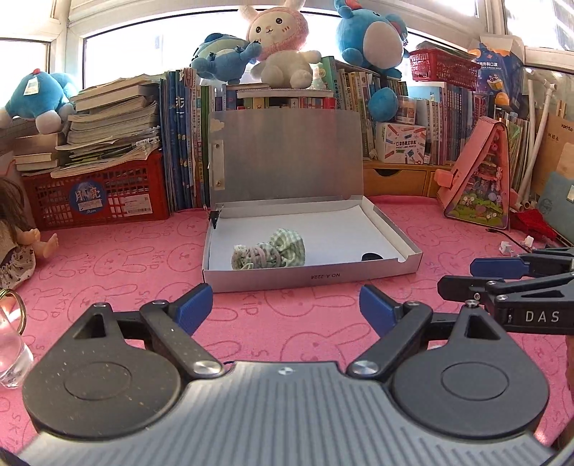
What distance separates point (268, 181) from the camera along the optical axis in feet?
1.718

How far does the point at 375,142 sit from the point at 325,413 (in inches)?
25.58

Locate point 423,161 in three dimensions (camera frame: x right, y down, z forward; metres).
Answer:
(0.340, -0.160, 0.592)

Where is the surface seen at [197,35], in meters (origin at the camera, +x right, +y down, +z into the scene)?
(-0.241, -0.514, 0.563)

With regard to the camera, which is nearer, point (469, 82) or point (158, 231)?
point (158, 231)

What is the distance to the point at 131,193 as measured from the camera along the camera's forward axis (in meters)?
0.473

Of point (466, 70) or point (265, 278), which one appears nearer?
point (265, 278)

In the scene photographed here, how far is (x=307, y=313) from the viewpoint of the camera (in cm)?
28.9

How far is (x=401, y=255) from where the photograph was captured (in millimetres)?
388

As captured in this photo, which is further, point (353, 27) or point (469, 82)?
point (469, 82)

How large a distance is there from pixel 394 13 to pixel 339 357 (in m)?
0.862

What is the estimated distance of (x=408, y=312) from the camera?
9.6 centimetres

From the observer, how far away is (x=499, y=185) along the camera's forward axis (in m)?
0.460

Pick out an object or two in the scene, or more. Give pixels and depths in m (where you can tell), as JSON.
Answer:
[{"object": "grey file box", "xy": [312, 276], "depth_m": 0.322}, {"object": "black round cap", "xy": [371, 256]}, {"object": "glass", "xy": [9, 344]}, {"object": "red crate", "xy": [97, 199], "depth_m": 0.462}]

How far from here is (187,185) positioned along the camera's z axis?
20.23 inches

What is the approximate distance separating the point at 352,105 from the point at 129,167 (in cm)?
50.6

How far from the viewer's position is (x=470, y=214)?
0.506 meters

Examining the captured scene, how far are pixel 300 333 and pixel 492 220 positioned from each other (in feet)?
1.741
